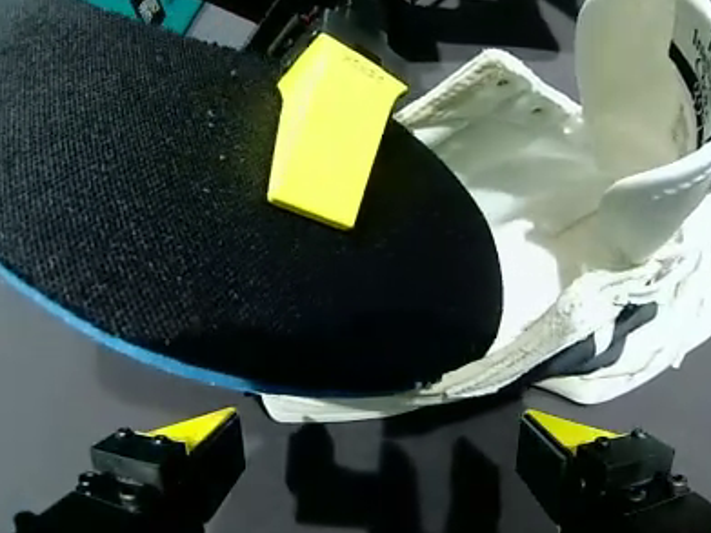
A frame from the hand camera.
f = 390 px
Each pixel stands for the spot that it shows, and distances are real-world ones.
Going straight from point <197, 204> to point <319, 388> covers 4.2 centimeters.
Relative to the camera, point <280, 162> sits at a depth of 7.6 centimeters.
The actual distance between point <280, 162> and point <199, 82> is close to 2.7 centimeters.
The segment joining point <191, 199> and point <580, 397> has a length of 17.5 centimeters.
Point <191, 199> is at a depth of 6.5 centimeters.
The photo places point <580, 397> at a depth of 15.0 centimeters.
Looking through the camera, point <199, 82> is about 7.2 centimeters away.
